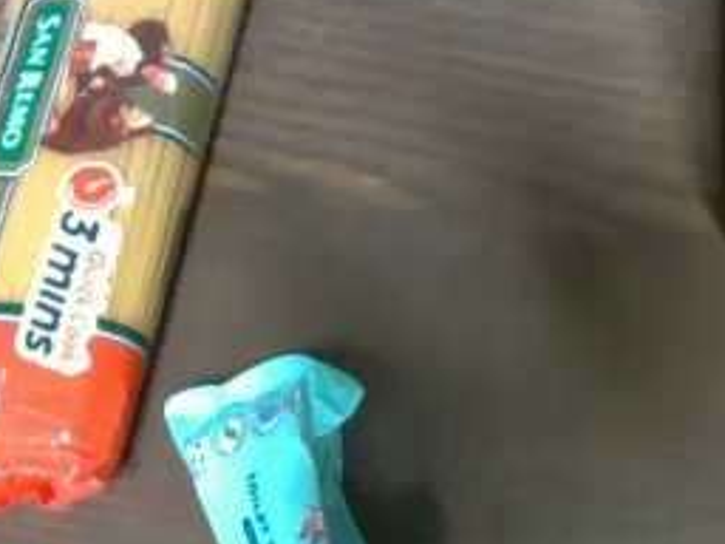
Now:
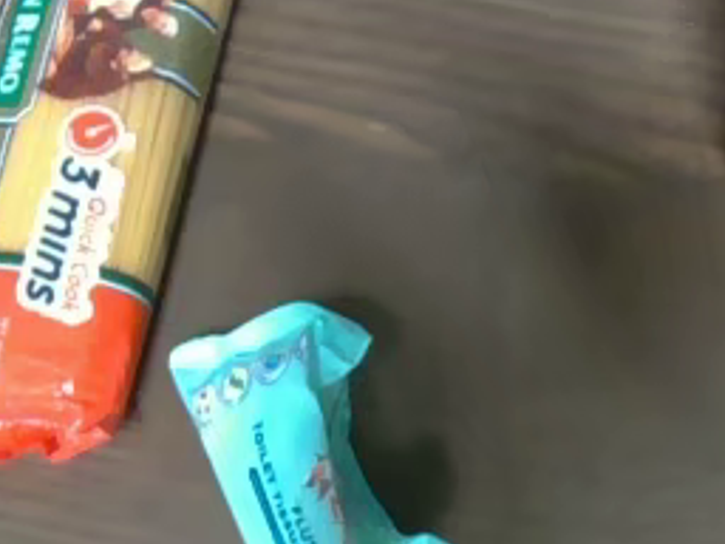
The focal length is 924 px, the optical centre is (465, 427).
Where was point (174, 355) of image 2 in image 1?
[169, 404]
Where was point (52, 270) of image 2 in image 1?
[51, 321]
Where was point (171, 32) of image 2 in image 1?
[170, 89]
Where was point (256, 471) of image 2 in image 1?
[249, 521]
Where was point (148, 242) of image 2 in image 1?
[145, 293]
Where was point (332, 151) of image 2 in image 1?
[327, 204]
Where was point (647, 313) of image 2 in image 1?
[634, 363]
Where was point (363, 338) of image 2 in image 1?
[356, 391]
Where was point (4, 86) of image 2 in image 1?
[6, 141]
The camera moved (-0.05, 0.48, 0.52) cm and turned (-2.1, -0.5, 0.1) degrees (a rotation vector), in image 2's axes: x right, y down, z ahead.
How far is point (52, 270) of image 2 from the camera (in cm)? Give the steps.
Same point in image 1: (51, 321)
Lens distortion: small
Without the rotation = (51, 321) rotated by (2.1, 0.5, -0.1) degrees = (58, 288)
Parallax in y = 288 - 270 = 18 px
Pixels from centre = 288 - 427 = -139 px
Depth = (focal length × move down - pixels from centre × move ahead) / parallax = (924 × 0.48 - (-139) × 0.52) / 18 = (443.52 - (-72.28)) / 18 = 515.8 / 18 = 28.7 cm
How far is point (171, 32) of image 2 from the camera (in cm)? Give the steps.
Same point in image 1: (170, 89)
Lens distortion: small
Without the rotation = (170, 89) rotated by (2.1, 0.5, -0.1) degrees = (174, 52)
Parallax in y = 52 - 32 = 20 px
Pixels from centre = 52 - 427 = -375 px
Depth = (focal length × move down - pixels from centre × move ahead) / parallax = (924 × 0.48 - (-375) × 0.52) / 20 = (443.52 - (-195)) / 20 = 638.52 / 20 = 31.9 cm
